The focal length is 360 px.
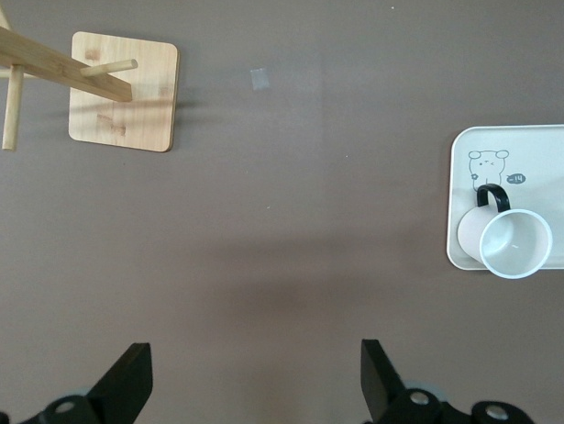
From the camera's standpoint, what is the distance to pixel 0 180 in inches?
22.56

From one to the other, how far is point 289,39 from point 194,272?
0.389 m

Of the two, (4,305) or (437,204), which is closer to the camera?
(437,204)

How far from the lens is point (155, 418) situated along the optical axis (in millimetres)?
625

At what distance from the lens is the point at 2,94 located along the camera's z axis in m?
0.553

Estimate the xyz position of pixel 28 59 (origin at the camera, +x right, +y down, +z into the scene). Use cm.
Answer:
(-22.8, -13.8, 31.8)

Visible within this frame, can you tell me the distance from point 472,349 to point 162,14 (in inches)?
28.23

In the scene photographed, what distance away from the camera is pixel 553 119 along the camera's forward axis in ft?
1.717

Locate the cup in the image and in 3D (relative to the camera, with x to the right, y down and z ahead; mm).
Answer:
(512,243), at (360, 50, 552)

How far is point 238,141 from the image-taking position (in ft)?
1.796

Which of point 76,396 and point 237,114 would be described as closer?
point 76,396

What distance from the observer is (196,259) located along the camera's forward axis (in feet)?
1.894

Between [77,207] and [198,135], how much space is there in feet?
0.768

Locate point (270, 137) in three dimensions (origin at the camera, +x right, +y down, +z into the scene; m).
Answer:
(-0.017, -0.114, 0.545)

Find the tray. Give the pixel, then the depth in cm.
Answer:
[535, 142], 52.8 cm

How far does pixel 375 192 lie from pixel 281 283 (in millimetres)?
208

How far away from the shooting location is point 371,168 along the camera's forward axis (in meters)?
0.545

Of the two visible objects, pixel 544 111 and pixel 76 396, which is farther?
pixel 544 111

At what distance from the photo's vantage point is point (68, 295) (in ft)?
1.959
